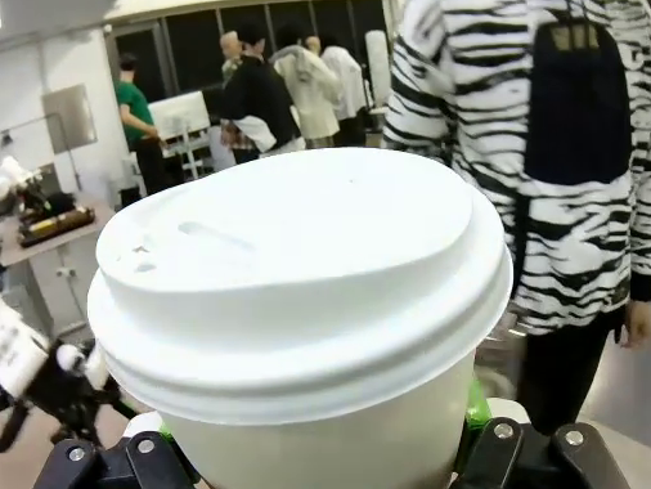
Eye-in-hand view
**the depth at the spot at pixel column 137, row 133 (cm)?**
roughly 407.8 cm

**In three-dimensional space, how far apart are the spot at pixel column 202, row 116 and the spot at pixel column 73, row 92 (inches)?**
roughly 85.5 in

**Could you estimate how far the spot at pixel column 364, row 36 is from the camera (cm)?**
roughly 715.5 cm

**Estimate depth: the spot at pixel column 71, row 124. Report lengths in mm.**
roughly 5489 mm

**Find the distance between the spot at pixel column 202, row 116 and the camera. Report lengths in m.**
roughly 4.903 m

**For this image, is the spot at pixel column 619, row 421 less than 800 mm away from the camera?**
nope

